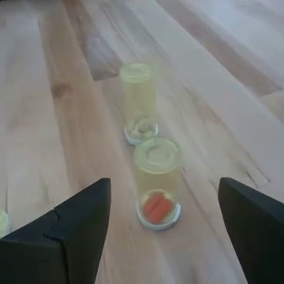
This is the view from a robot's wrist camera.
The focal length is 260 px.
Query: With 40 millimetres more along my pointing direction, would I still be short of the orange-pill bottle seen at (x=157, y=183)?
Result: no
